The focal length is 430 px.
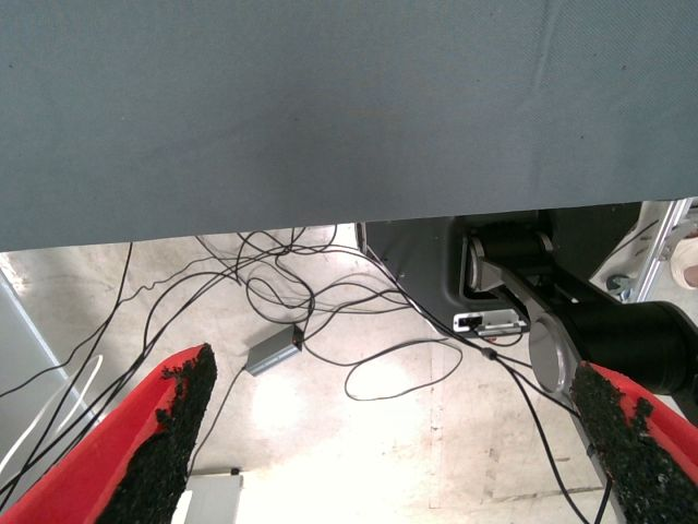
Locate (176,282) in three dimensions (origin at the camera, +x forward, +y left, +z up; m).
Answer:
(1.298, 0.553, -0.049)

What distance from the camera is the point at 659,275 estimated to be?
130.6 centimetres

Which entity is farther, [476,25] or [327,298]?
[327,298]

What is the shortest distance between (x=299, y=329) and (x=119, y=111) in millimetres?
1238

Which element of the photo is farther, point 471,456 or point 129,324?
point 471,456

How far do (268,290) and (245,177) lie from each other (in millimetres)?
1121

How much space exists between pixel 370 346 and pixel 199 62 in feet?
4.388

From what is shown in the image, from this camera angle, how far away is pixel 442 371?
1565 mm

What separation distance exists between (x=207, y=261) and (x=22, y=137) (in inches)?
42.37

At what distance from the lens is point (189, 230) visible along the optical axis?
10.07 inches

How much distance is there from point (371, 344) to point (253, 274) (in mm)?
476

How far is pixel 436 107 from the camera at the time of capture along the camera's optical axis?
0.223 meters

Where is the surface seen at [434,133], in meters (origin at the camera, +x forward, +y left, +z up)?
(0.231, -0.043, 0.072)

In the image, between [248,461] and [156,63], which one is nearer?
[156,63]

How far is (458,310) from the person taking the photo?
1.007m

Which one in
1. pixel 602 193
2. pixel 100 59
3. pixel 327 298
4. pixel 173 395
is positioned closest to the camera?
pixel 173 395

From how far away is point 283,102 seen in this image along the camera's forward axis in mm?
218

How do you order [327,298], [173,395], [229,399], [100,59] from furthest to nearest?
[229,399], [327,298], [100,59], [173,395]

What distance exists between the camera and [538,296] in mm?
675

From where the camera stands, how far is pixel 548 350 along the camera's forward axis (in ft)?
1.848

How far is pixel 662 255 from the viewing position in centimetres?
123.5

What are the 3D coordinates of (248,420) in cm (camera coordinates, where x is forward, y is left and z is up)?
(167.9, 43.0, -61.4)

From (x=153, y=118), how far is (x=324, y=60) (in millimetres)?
94
